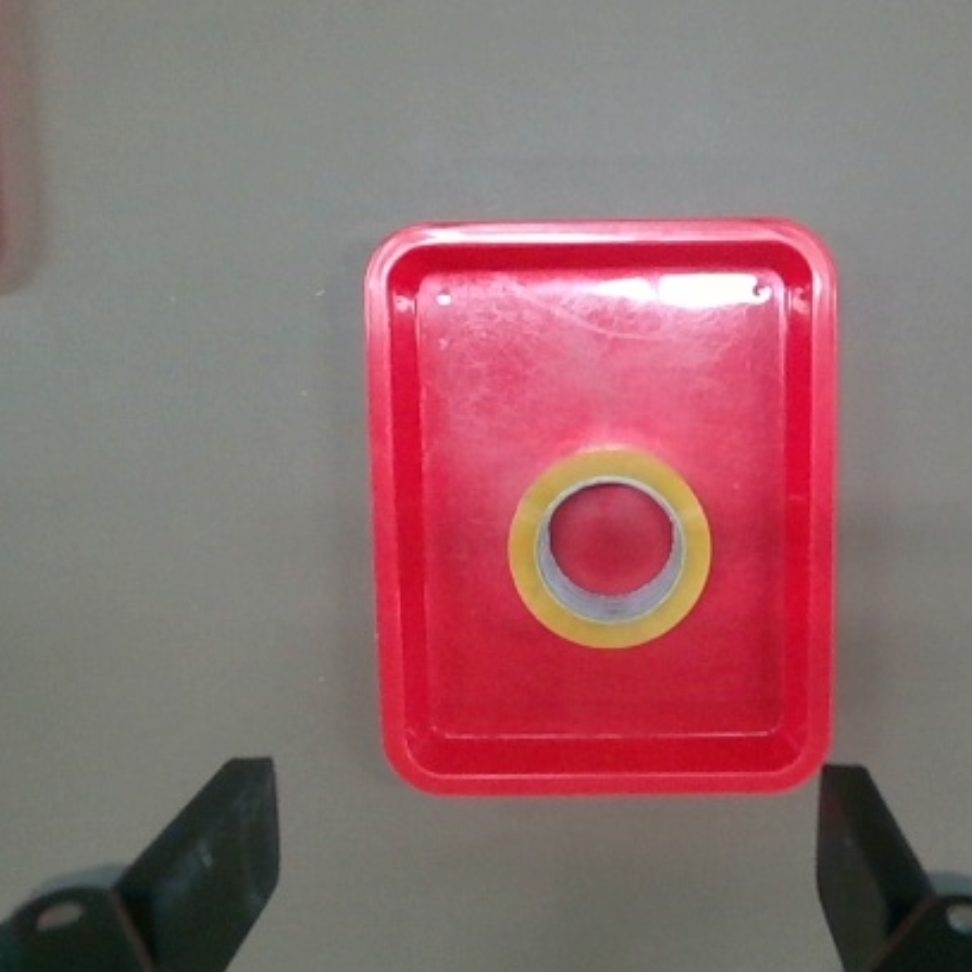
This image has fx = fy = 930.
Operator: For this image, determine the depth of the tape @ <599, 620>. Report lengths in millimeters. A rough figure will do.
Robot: 515
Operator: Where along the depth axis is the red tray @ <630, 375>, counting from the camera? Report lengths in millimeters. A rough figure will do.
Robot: 547
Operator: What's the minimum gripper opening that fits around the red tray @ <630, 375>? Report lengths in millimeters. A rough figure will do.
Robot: 263
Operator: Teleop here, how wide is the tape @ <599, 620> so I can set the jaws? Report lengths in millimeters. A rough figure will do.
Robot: 109
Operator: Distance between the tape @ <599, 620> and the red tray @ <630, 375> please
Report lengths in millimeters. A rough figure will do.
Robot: 144
